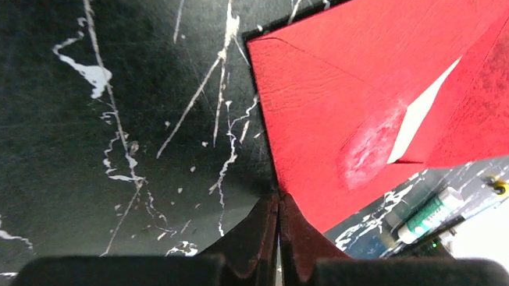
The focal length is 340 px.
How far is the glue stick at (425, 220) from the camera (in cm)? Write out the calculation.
Actual size ≈ 7.9 cm
Edges: (402, 241), (458, 192)
Size in pixels = √((458 − 402)² + (241 − 192)²) = 74 px
Distance = focal length × actual size / size in pixels = 340 × 7.9 / 74 = 36.3 cm
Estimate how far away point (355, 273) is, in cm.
3.3
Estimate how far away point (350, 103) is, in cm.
11.9
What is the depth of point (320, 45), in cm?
9.2
